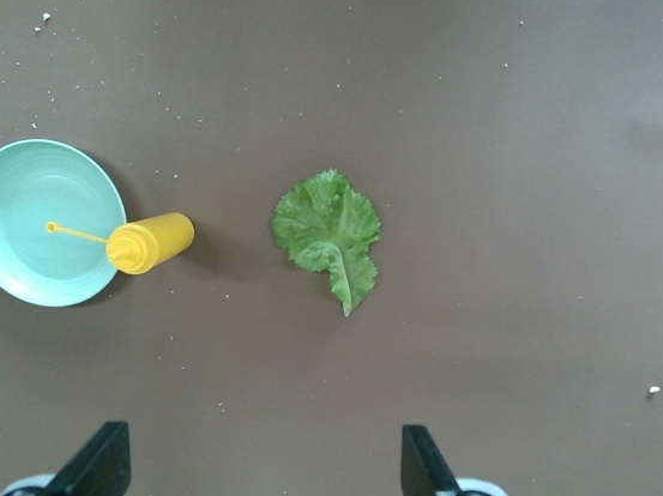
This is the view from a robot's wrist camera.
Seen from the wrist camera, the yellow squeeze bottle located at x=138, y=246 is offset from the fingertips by 5 inches left.
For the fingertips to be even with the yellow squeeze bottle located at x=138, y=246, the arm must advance 10 inches.
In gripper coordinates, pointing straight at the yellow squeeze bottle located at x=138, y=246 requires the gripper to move up.
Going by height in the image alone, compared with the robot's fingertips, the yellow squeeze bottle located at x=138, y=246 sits higher.
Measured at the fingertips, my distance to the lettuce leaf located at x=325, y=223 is 16 inches.
